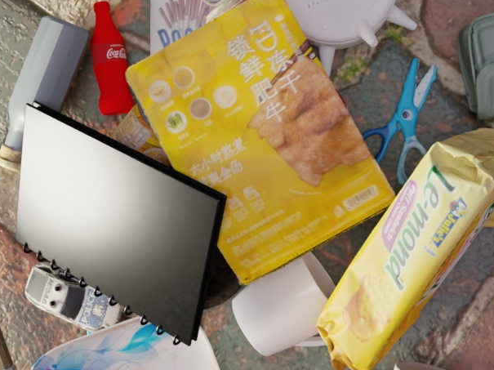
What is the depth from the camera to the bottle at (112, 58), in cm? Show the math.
Edges: (101, 1), (117, 115)
Actual size across the view ≈ 12.2 cm
Size in the image = √((117 - 101)² + (115 - 1)²) = 115 px
Focal length ≈ 750 px
Depth = focal length · actual size / size in the image = 750 · 12.2 / 115 = 79.6 cm
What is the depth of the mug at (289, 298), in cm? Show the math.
Edges: (242, 334), (335, 285)
Actual size across the view ≈ 10.5 cm
Size in the image = √((335 - 242)² + (334 - 285)²) = 105 px
Depth = focal length · actual size / size in the image = 750 · 10.5 / 105 = 75.0 cm
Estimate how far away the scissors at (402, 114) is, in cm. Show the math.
Edges: (438, 69), (376, 161)
Actual size across the view ≈ 11.5 cm
Size in the image = √((438 - 376)² + (161 - 69)²) = 111 px
Depth = focal length · actual size / size in the image = 750 · 11.5 / 111 = 77.7 cm
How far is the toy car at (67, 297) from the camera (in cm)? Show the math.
Edges: (28, 276), (118, 322)
Actual size across the view ≈ 10.5 cm
Size in the image = √((118 - 28)² + (322 - 276)²) = 101 px
Depth = focal length · actual size / size in the image = 750 · 10.5 / 101 = 78.0 cm
